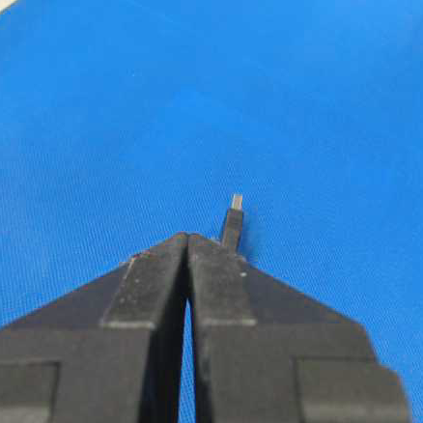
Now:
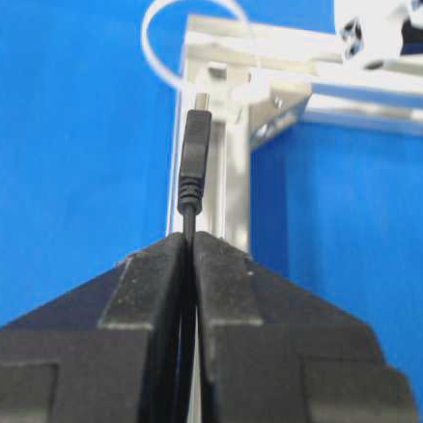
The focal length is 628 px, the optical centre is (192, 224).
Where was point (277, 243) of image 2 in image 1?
out of view
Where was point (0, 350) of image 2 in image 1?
on the gripper
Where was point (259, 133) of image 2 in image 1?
out of view
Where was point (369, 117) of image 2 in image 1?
out of view
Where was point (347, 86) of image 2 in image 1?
out of view
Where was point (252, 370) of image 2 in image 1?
on the gripper
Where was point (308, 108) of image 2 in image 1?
out of view
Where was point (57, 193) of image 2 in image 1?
out of view
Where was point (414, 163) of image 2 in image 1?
out of view
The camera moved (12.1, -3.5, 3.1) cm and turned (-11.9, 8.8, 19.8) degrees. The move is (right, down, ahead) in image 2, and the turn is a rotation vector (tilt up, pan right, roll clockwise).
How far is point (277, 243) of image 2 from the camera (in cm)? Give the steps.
In image 1: out of view, so can't triangulate
Depth ≈ 26.7 cm
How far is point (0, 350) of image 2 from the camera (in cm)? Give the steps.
In image 1: it moves with the camera, so can't triangulate
Depth ≈ 8.8 cm
